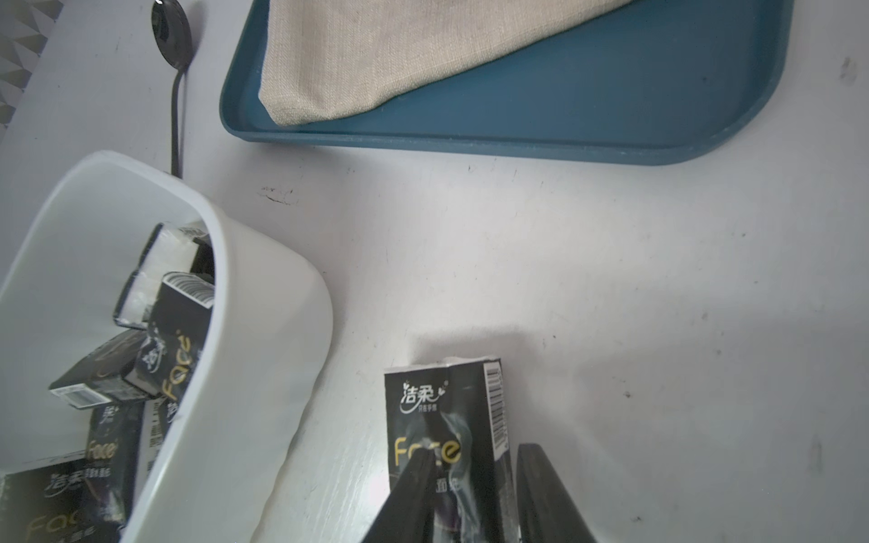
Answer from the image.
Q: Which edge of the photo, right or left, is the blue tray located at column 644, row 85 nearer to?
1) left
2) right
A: 2
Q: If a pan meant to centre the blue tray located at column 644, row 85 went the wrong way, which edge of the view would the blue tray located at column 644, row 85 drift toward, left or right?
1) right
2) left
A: 1
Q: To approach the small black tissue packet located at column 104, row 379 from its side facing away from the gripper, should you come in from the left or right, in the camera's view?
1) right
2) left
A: 2
